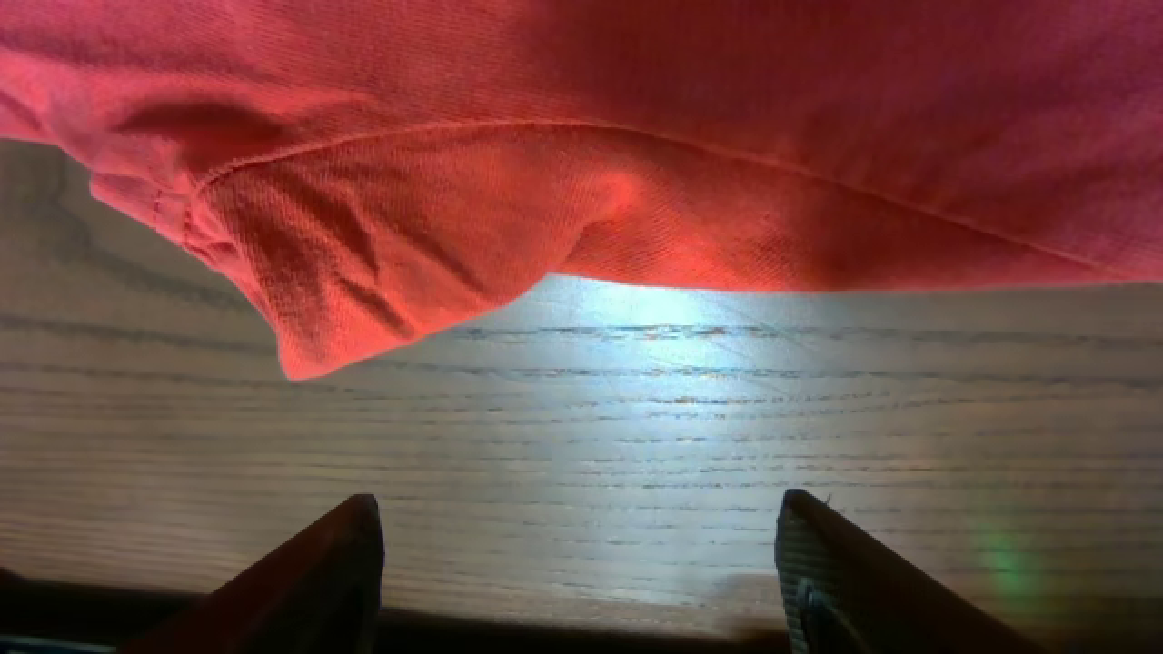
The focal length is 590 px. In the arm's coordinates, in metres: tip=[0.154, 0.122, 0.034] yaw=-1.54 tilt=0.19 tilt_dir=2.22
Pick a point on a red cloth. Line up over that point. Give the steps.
Red cloth: at (393, 153)
Going straight down, the gripper lands at: (611, 363)
Offset right in the image ≈ -0.038 m
Offset up in the image ≈ 0.051 m
Image right, in the arm's axes = (cos(yaw), sin(yaw)) = (cos(-1.54), sin(-1.54)) = (0.031, -1.000)
Image up, in the arm's axes = (-sin(yaw), cos(yaw)) = (1.000, 0.031)
Move = offset right × image right + offset up × image up = -0.038 × (0.031, -1.000) + 0.051 × (1.000, 0.031) = (0.050, 0.040) m
Goal = tip + move = (0.154, 0.122) + (0.050, 0.040) = (0.204, 0.162) m
Distance to move = √(0.050² + 0.040²) = 0.064 m
Lined up before moving (within 0.02 m)? 0.064 ≥ 0.02, so no
